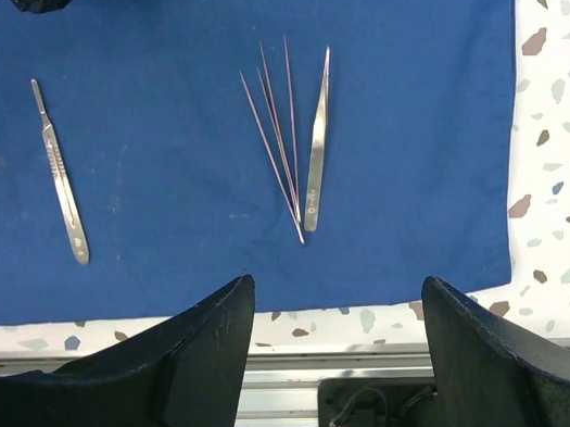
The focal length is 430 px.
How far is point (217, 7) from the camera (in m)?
0.288
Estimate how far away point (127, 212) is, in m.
0.322
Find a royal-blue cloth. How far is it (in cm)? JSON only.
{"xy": [136, 65], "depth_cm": 29.5}
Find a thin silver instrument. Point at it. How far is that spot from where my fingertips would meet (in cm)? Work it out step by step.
Where the fingertips would meet: at (338, 287), depth ≈ 14.9 cm
Thin silver instrument: at (74, 226), depth ≈ 32.4 cm
Forward = object depth − fingertip depth = 32.4 − 14.9 = 17.5 cm
Right of the fingertips ≈ -20.4 cm
Down from the fingertips ≈ -2.5 cm
Total distance = √(forward² + right² + down²) = √(17.5² + (-20.4)² + (-2.5)²) = 27.0 cm
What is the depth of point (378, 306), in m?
0.350
